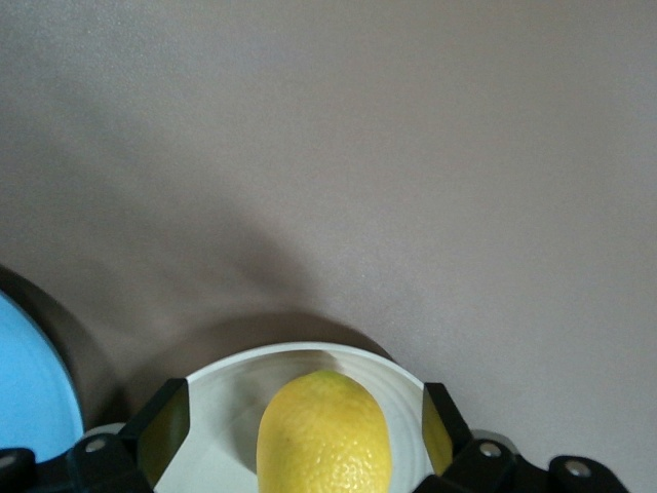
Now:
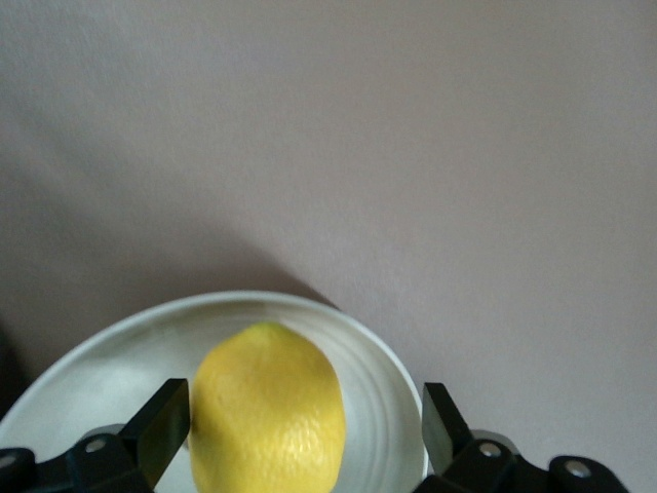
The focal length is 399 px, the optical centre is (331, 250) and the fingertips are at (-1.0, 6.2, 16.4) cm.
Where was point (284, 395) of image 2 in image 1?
[343, 441]
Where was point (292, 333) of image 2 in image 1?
[348, 381]
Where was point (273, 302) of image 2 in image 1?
[330, 351]
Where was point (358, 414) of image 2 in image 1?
[400, 447]
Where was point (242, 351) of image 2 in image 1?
[306, 398]
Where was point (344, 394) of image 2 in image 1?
[391, 437]
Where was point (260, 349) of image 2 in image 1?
[322, 398]
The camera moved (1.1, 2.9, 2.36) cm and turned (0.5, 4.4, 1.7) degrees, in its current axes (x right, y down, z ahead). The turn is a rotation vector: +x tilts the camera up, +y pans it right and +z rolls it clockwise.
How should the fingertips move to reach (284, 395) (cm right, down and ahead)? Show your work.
Match in image 1: (343, 441)
Lens distortion: small
Without the rotation = (343, 441) rotated by (-0.5, -4.4, -1.7) degrees = (318, 445)
Shift in y = 445 - 395 = 50 px
Pixels from centre = 445 - 250 = 195 px
Depth = (focal length · move down - pixels from centre · move ahead) / shift = (399 · 2.9 - 195 · 2.36) / 50 = (1157.1 - 460.2) / 50 = 696.9 / 50 = 13.9 cm
Right of the camera = (x - centre x) · depth / focal length = (284 - 331) · 13.9 / 399 = -1.6 cm
Down from the camera = (y - centre y) · depth / focal length = (395 - 250) · 13.9 / 399 = 5.1 cm
Offset = (right, down, depth) - fingertips = (-1.6, 5.1, 13.9) - (-1.0, 6.2, 16.4) = (-0.6, -1.1, -2.5) cm
Between the fingers? maybe
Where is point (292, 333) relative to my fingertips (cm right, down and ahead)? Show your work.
Match in image 1: (348, 381)
Lens distortion: small
Without the rotation = (348, 381) rotated by (-0.5, -4.4, -1.7) degrees = (321, 385)
Shift in y = 385 - 333 = 52 px
Pixels from centre = 385 - 250 = 135 px
Depth = (focal length · move down - pixels from centre · move ahead) / shift = (399 · 2.9 - 135 · 2.36) / 52 = (1157.1 - 318.6) / 52 = 838.5 / 52 = 16.1 cm
Right of the camera = (x - centre x) · depth / focal length = (292 - 331) · 16.1 / 399 = -1.6 cm
Down from the camera = (y - centre y) · depth / focal length = (333 - 250) · 16.1 / 399 = 3.3 cm
Offset = (right, down, depth) - fingertips = (-1.6, 3.3, 16.1) - (-1.0, 6.2, 16.4) = (-0.6, -2.9, -0.3) cm
Between the fingers? no
